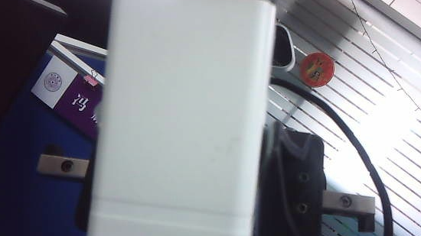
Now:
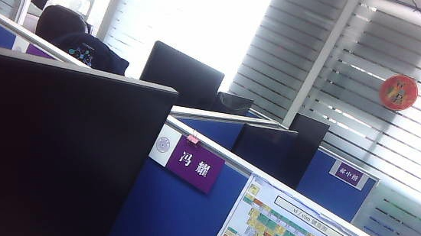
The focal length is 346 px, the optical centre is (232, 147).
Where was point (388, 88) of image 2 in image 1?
[308, 64]
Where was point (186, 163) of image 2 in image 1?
[80, 108]
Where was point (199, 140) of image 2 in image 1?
[98, 83]
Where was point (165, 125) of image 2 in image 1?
[57, 59]
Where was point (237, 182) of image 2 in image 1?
hidden
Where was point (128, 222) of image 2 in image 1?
[2, 169]
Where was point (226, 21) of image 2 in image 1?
out of view
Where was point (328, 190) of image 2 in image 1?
hidden
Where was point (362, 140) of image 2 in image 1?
[278, 112]
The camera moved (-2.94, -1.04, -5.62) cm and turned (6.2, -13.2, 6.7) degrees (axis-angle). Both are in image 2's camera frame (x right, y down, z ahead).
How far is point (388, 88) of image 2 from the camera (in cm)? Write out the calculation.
In image 1: (308, 64)
Lens distortion: small
With the camera's turn undone = (308, 64) rotated by (-6.2, 13.2, -6.7) degrees = (386, 84)
Disparity in y = 84 − 88 = -4 px, too small to triangulate
Estimated depth ≈ 177.2 cm
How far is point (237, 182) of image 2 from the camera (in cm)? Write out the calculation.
In image 1: hidden, so can't triangulate
Estimated depth ≈ 72.6 cm
